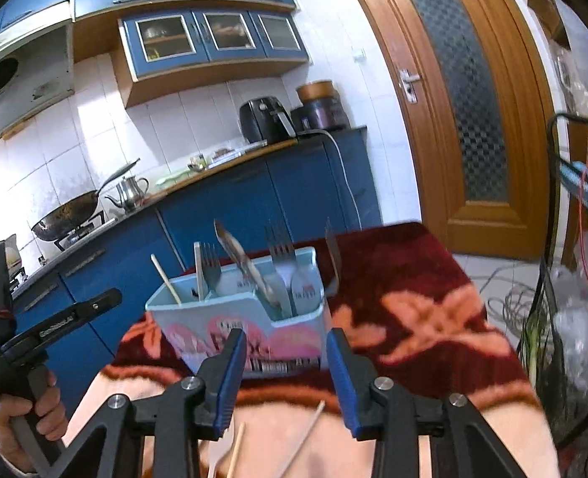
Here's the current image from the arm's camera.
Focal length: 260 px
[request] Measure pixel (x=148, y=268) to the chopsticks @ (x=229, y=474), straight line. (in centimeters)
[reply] 71.6 cm
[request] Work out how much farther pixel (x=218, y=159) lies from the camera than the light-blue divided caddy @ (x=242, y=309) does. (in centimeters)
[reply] 86.4 cm
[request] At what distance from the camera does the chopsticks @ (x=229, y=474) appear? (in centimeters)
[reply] 14.1 cm
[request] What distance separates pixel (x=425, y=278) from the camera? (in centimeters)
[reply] 31.1 cm
